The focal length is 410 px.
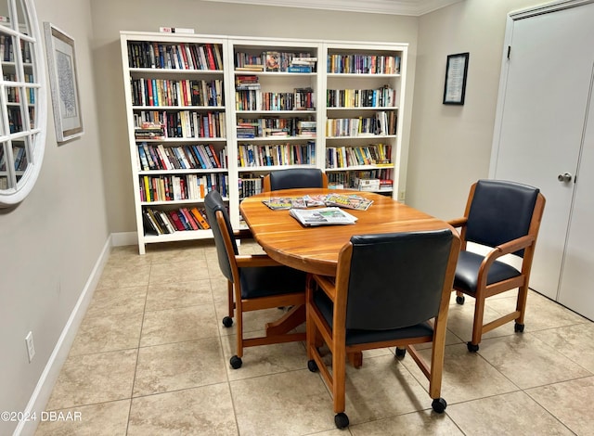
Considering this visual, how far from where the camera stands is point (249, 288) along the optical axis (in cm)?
224

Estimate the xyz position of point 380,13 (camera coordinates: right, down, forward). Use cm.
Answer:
(92, -226, 452)

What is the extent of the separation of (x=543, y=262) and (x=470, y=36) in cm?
218

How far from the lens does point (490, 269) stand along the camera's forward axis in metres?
2.53

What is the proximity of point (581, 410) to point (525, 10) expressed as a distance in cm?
284

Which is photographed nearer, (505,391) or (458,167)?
(505,391)

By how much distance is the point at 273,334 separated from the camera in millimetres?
2488

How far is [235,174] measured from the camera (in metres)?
4.13

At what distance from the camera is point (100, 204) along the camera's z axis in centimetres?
384

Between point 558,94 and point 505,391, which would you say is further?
point 558,94

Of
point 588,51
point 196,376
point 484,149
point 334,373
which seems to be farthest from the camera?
point 484,149

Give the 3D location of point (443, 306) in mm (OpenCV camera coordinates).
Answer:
(651, 395, 1823)

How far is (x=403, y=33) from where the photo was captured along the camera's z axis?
4.65 m

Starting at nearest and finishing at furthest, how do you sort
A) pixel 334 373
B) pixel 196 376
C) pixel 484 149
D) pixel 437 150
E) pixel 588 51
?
pixel 334 373
pixel 196 376
pixel 588 51
pixel 484 149
pixel 437 150

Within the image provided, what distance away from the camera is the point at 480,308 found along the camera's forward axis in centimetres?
238

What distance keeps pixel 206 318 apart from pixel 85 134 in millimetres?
1850

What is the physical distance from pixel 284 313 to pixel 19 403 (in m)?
1.60

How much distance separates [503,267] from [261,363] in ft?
5.27

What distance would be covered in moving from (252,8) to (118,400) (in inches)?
146

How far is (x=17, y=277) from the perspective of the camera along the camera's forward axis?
1.79 m

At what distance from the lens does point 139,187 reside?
3945 millimetres

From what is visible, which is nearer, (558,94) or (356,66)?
(558,94)

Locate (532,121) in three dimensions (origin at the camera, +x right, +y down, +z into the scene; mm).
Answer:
(1839, -751, 3201)
